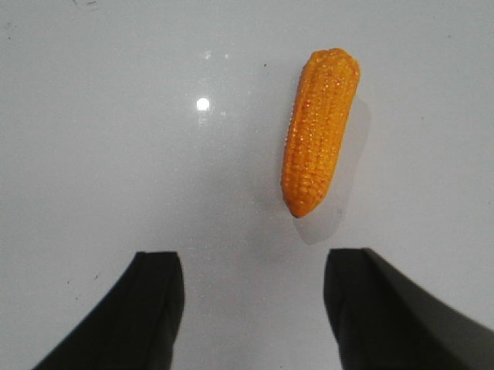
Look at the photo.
depth of the bumpy orange-yellow corn cob @ (328, 82):
28.9 cm
approx. length of the bumpy orange-yellow corn cob @ (328, 82):
13.5 cm
required jaw opening for the bumpy orange-yellow corn cob @ (328, 82):
4.0 cm
